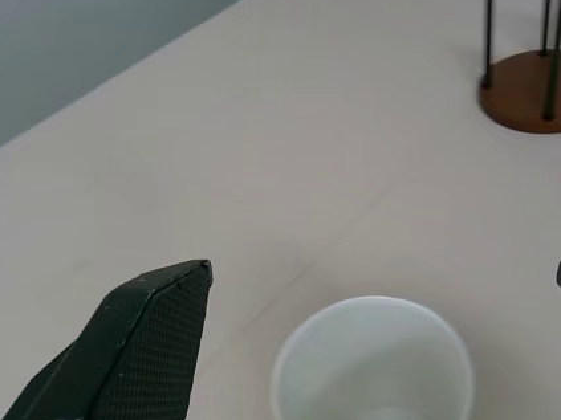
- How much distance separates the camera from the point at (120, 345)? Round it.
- around 7 cm
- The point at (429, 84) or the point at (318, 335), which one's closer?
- the point at (318, 335)
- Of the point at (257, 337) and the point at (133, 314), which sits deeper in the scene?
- the point at (257, 337)
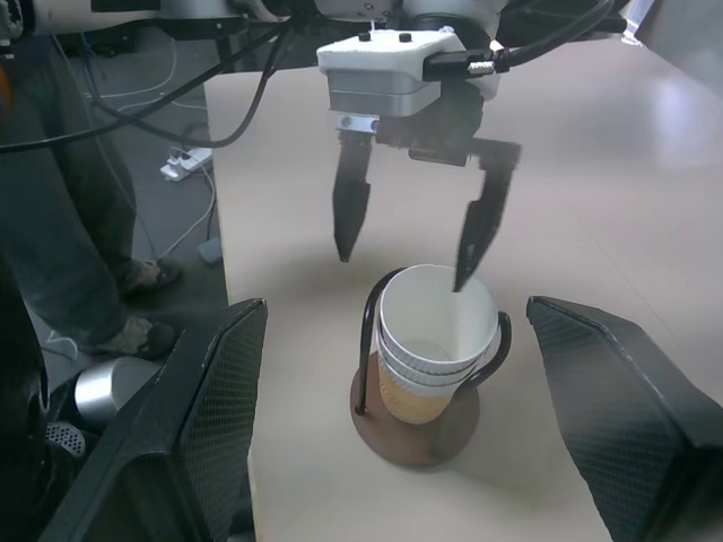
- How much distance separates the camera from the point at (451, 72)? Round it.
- around 18 cm
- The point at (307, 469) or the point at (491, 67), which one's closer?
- the point at (491, 67)
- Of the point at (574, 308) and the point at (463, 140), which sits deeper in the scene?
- the point at (463, 140)
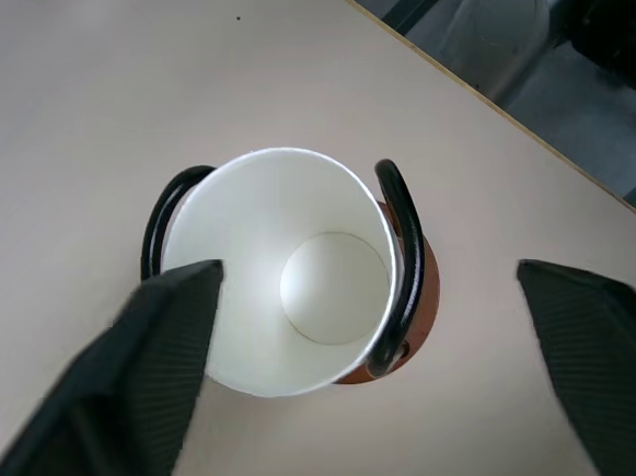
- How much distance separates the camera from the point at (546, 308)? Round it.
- around 9 cm
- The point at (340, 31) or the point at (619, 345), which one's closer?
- the point at (619, 345)
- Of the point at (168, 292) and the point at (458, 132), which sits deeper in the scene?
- the point at (458, 132)
